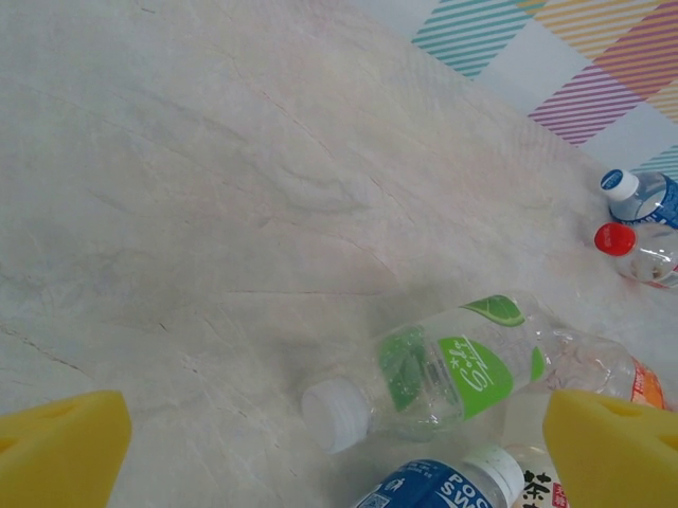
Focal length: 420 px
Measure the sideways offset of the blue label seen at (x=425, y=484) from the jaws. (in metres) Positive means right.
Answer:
0.042
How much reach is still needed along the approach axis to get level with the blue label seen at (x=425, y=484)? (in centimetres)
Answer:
5.6
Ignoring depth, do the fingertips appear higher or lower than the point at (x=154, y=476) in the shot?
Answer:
higher
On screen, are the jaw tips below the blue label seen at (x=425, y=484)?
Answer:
no
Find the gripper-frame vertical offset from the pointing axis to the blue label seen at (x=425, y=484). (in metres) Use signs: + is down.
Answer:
0.105
